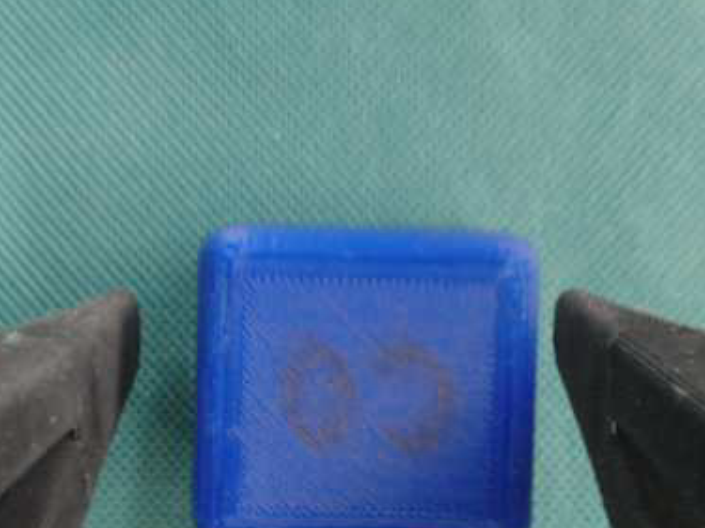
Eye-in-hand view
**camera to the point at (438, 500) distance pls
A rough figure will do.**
Roughly 14cm.

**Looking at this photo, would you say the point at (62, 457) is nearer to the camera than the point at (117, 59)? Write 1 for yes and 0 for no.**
1

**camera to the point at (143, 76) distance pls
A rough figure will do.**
Close to 17cm.

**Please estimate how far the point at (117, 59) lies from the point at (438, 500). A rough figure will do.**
Somewhere around 8cm.

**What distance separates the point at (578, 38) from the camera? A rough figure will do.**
About 17cm from the camera.

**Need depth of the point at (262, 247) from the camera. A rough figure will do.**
Approximately 14cm.

